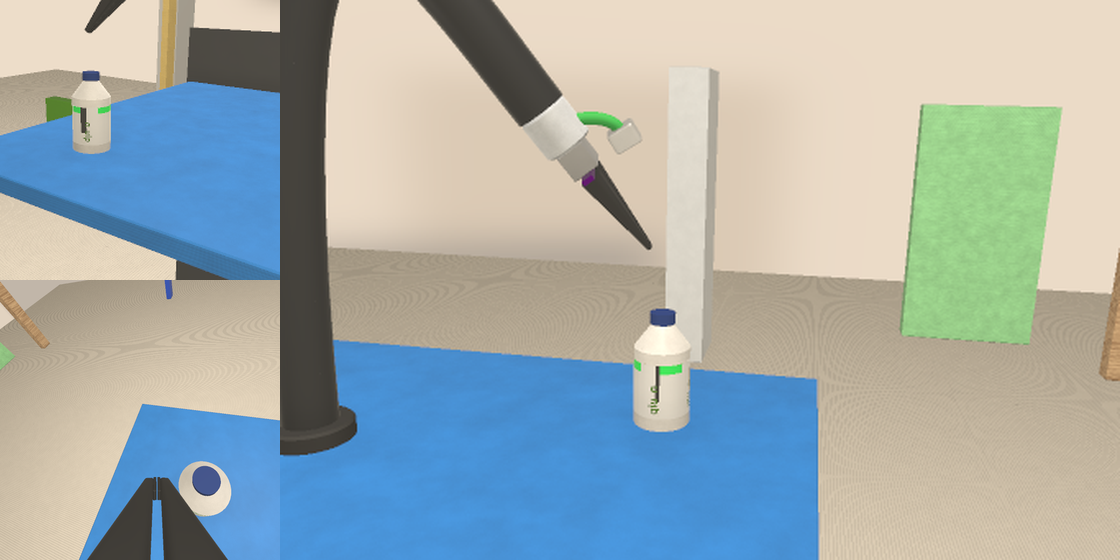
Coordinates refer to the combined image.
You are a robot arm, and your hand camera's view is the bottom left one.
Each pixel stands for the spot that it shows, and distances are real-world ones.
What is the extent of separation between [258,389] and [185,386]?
616mm

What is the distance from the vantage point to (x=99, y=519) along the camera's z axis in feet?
0.996

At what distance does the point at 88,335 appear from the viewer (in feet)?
8.337

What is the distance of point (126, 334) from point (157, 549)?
2.494m

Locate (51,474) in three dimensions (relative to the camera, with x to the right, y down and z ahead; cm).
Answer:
(-71.2, 44.0, 136.1)

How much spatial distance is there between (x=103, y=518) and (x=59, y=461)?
4.158ft

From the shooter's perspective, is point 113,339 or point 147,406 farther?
point 113,339

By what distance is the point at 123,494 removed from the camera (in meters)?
0.313

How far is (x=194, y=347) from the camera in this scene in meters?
1.727

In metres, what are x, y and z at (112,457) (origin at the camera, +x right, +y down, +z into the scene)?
(-0.213, 0.299, 1.279)

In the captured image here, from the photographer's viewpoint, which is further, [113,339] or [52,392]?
[113,339]

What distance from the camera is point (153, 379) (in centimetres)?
162.7

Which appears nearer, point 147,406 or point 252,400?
point 147,406

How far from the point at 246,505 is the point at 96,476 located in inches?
45.03

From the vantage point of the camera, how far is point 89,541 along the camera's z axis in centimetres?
28.9

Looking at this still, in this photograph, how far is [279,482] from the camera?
244mm

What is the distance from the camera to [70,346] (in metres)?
2.488

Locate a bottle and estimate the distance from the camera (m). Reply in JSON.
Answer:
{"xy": [205, 487], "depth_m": 0.160}
